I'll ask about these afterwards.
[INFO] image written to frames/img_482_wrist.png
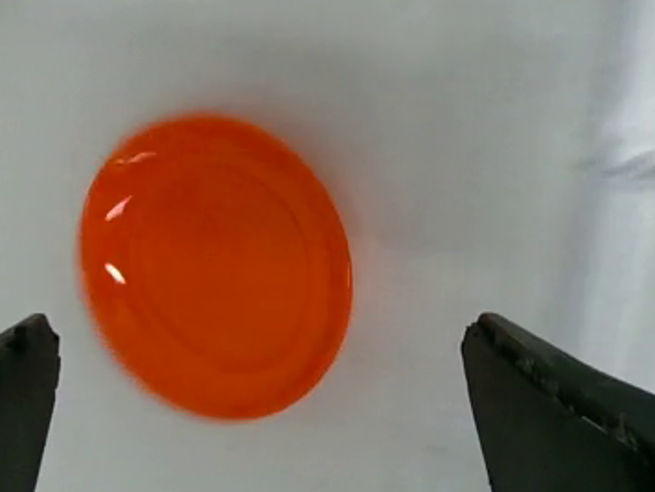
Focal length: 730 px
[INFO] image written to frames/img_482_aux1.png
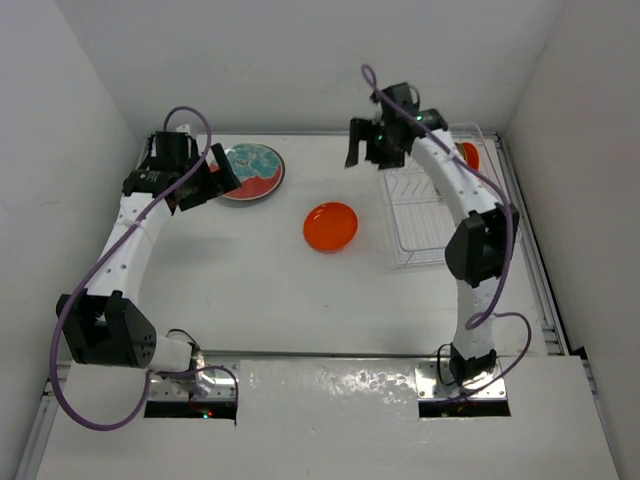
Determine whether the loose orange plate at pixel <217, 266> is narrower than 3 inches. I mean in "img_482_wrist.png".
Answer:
nope
